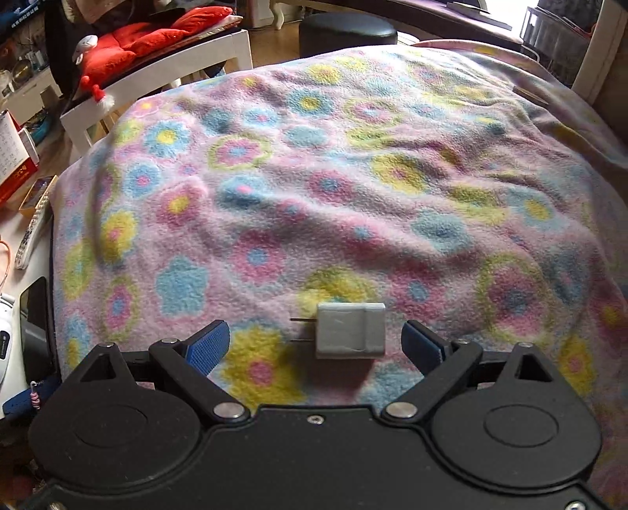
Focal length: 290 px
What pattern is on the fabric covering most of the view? It has a pattern of pink, blue and yellow flowers on a pale pink background.
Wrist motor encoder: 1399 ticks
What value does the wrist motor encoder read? 1399 ticks
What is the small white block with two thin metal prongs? A charger plug
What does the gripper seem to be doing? It seems to be lining up its open jaws to pick up the small white object between them.
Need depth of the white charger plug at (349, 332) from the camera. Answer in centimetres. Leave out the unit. 15.7
